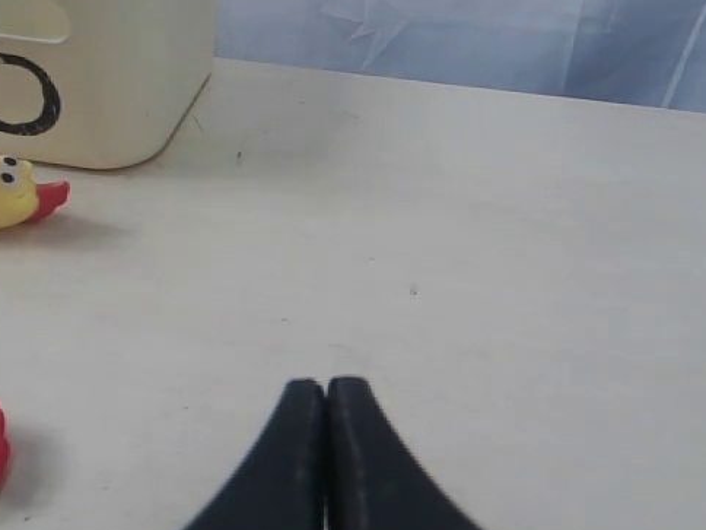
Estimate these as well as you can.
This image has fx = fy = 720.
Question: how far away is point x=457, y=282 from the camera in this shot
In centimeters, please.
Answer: around 43 centimeters

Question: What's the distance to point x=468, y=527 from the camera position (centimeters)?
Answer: around 8 centimeters

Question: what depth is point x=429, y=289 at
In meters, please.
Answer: around 0.42 meters

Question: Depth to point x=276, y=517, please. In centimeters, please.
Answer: around 8 centimeters

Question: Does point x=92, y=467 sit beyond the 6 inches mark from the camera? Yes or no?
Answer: yes

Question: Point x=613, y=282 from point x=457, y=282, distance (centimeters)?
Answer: around 10 centimeters

